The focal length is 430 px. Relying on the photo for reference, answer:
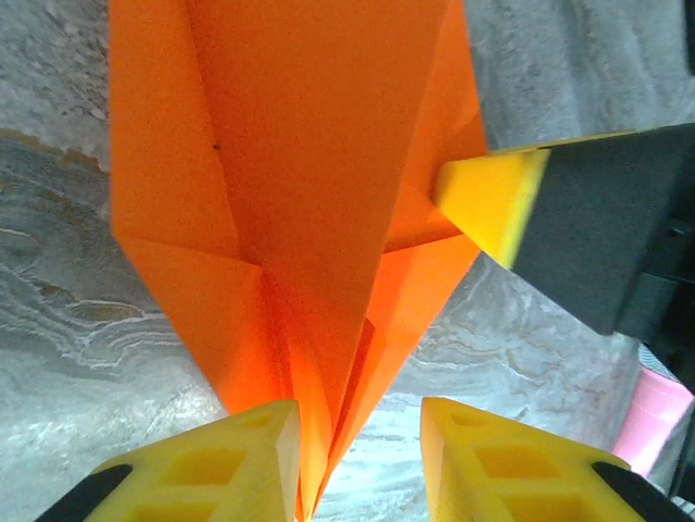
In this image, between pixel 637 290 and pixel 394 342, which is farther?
pixel 394 342

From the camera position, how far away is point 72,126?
98 millimetres

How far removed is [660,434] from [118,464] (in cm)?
36.5

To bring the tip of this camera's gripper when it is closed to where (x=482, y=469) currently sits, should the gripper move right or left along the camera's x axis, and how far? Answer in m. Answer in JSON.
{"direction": "right", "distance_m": 0.018}

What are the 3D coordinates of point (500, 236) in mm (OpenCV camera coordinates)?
(43, -7, 124)

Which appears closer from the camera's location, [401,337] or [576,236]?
[576,236]

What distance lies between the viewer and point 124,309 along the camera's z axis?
0.372 feet

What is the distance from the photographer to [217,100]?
10.5 cm

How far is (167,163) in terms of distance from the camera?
0.342 feet

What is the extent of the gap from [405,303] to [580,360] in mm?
187

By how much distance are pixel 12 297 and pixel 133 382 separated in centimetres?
3.7

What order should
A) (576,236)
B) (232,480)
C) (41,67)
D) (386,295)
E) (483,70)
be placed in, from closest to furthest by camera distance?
(232,480)
(41,67)
(576,236)
(386,295)
(483,70)

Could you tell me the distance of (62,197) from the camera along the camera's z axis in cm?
10.0

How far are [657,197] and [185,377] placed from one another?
140 mm

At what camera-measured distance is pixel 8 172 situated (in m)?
0.094

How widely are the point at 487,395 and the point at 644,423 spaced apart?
0.176 meters

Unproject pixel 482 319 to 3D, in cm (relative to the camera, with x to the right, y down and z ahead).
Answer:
(6.3, 2.8, 20.5)

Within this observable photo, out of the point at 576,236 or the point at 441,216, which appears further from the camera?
the point at 441,216

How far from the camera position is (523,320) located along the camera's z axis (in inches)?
8.90

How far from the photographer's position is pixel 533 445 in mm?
69

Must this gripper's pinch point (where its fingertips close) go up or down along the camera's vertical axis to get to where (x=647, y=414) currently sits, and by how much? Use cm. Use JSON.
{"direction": "down", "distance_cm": 7.7}

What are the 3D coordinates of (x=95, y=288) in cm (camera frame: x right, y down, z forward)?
(-6.6, 0.7, 10.8)

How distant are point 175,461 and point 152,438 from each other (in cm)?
7.0

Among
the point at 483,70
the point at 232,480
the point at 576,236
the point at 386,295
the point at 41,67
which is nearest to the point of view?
the point at 232,480

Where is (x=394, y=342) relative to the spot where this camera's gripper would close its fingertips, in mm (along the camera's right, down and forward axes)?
(13, -7, 58)

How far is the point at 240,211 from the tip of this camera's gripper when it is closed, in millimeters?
62

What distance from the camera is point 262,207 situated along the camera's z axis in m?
0.111
